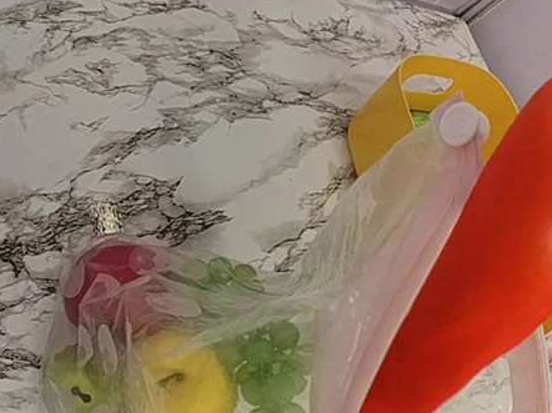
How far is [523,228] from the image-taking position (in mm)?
86

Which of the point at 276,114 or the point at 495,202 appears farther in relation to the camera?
the point at 276,114

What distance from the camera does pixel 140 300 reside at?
0.276 meters

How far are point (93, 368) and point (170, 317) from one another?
64mm

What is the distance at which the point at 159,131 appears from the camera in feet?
1.243

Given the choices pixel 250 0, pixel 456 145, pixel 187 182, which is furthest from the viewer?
pixel 250 0

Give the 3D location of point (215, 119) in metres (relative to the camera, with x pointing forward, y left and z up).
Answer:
(0.408, 0.060, 0.086)

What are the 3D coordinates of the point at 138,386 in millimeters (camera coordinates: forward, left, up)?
(236, 87, -110)

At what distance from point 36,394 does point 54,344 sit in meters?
0.044

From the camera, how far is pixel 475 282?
9.2 centimetres

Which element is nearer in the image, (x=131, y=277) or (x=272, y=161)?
(x=131, y=277)

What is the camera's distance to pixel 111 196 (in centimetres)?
34.1

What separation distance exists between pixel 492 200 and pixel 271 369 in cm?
18.9

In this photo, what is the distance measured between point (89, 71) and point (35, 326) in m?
0.234

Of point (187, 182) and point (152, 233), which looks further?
point (187, 182)

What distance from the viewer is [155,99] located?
387 millimetres

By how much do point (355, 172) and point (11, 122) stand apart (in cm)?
35.3

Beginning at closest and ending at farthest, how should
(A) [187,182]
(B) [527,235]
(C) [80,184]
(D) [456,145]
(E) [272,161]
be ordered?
(B) [527,235]
(D) [456,145]
(C) [80,184]
(A) [187,182]
(E) [272,161]

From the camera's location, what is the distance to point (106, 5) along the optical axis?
1.296 ft

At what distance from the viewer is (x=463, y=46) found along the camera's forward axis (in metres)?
0.667

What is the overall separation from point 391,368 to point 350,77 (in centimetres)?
45.6

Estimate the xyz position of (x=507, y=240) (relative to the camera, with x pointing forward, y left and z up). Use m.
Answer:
(0.088, -0.054, -0.008)

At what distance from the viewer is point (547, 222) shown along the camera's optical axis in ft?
0.272
